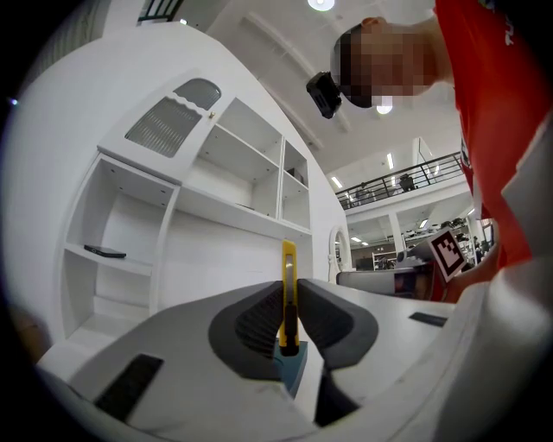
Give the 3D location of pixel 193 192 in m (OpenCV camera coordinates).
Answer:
(-0.272, -0.085, 0.357)

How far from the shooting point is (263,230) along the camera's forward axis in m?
0.716

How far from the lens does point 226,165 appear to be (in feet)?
2.133

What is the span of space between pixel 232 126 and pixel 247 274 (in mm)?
900

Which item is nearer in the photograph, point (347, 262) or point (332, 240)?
point (332, 240)

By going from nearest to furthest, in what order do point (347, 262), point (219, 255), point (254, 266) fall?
point (219, 255) < point (254, 266) < point (347, 262)

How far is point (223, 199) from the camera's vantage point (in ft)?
1.361

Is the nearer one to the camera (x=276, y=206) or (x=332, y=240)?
(x=276, y=206)

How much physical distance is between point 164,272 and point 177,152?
0.442m

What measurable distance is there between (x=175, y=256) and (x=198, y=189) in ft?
1.018

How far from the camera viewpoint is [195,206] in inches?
17.66

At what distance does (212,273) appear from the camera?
0.532 metres

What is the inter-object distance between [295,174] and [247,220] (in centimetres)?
43.2

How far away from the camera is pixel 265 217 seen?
54.2cm

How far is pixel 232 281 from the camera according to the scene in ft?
1.930

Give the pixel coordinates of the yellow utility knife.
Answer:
(288, 293)

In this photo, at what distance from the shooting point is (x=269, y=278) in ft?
2.460

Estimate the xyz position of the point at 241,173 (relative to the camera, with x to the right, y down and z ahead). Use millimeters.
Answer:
(-230, -271, 723)
